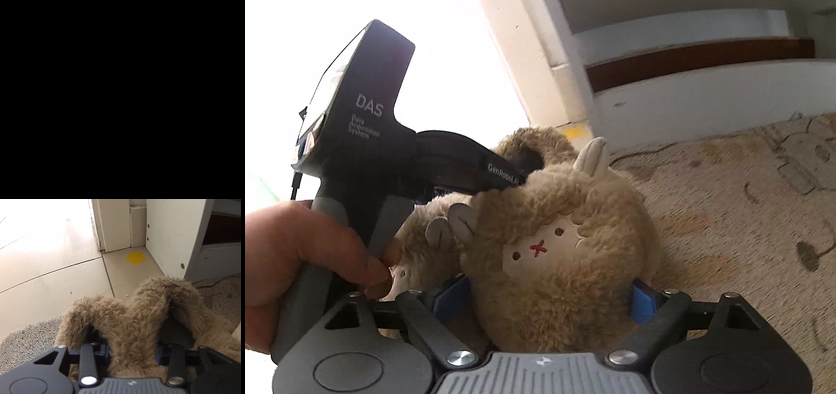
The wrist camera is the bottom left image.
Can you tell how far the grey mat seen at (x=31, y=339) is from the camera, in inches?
Roughly 7.3in.

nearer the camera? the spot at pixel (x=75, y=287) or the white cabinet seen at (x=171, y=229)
The white cabinet seen at (x=171, y=229).

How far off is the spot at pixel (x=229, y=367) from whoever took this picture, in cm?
Roughly 5.6cm.

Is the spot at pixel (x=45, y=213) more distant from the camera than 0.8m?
No.

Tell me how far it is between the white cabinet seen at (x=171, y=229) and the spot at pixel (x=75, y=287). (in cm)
Roughly 17.4cm.

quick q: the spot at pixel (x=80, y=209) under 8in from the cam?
No.

